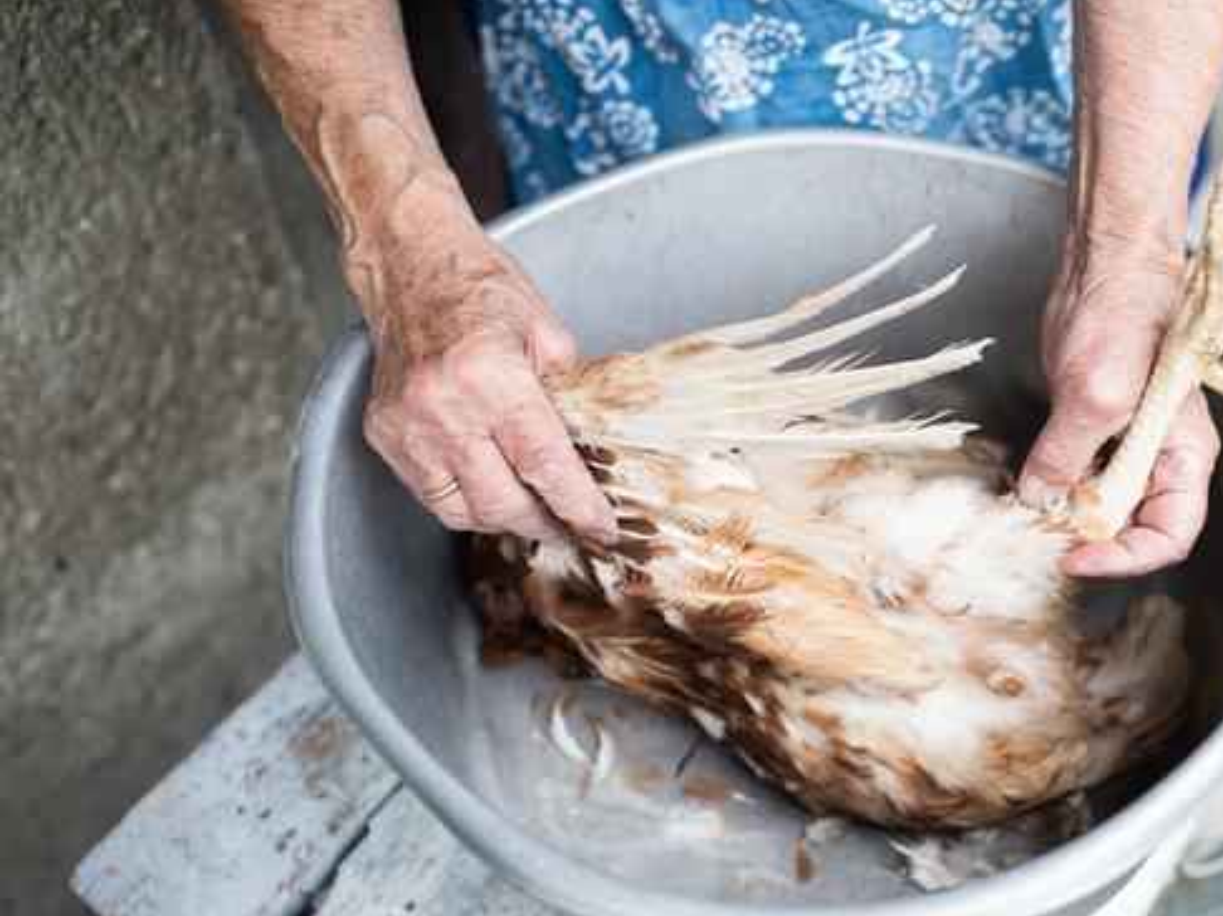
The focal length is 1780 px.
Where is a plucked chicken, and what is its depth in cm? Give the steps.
Pixel: (856, 567)
Edges: (479, 544), (1181, 612)
Span in pixels = √((1181 - 479)² + (612 - 544)²) = 705 px
Physical span ≈ 36.9 cm
Depth = focal length × physical span / span in pixels = 1780 × 36.9 / 705 = 93.2 cm
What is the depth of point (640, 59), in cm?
103.4
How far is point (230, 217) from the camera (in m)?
1.24
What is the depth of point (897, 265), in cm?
105.3
